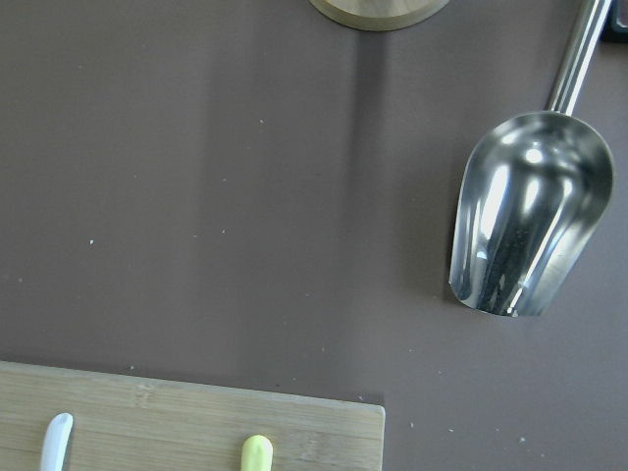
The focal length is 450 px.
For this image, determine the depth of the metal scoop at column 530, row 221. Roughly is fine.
33 centimetres.
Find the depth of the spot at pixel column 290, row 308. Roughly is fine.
36 centimetres.
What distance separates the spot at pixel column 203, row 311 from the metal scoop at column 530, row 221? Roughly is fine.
26 centimetres.
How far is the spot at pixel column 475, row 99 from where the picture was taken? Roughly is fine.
36 centimetres.
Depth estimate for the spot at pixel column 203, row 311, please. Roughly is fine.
37 centimetres.
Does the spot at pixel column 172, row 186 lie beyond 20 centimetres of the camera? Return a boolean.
True
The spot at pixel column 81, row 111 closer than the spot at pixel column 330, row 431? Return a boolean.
False
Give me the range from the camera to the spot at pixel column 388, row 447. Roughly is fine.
35 centimetres.
